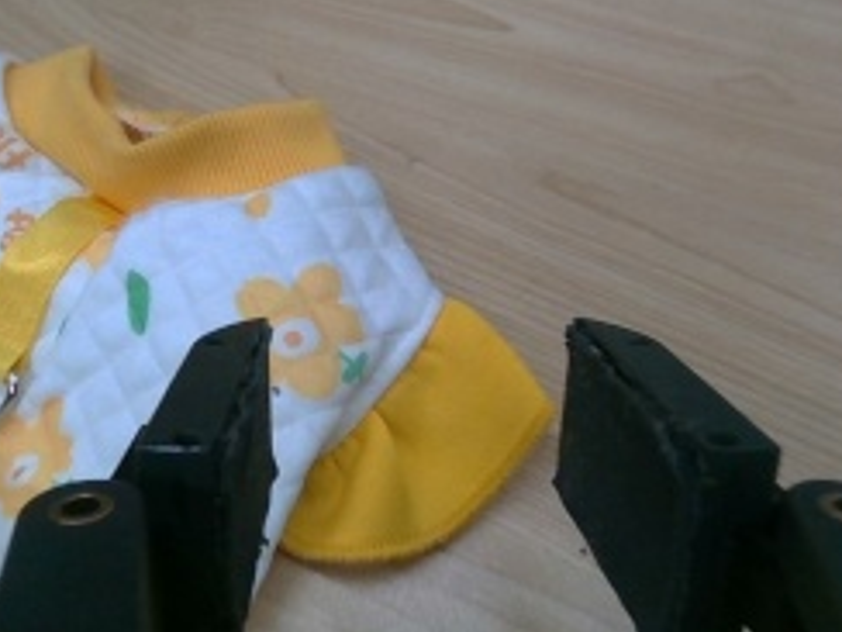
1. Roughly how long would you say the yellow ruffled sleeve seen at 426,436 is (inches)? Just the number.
2
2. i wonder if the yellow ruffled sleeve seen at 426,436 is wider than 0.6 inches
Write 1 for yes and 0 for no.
1
